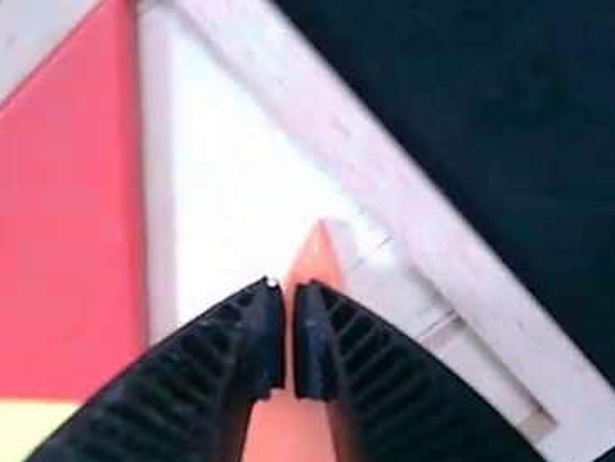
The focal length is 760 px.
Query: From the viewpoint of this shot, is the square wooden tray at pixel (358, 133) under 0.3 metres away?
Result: Yes.
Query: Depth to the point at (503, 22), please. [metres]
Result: ~0.117 metres.
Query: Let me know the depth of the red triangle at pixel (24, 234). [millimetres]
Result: ~123 millimetres.
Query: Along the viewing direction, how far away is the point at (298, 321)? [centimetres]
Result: ~12.3 centimetres.
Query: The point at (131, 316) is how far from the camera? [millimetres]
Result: ~130 millimetres.
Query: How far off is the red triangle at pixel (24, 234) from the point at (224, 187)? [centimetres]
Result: ~3.2 centimetres.
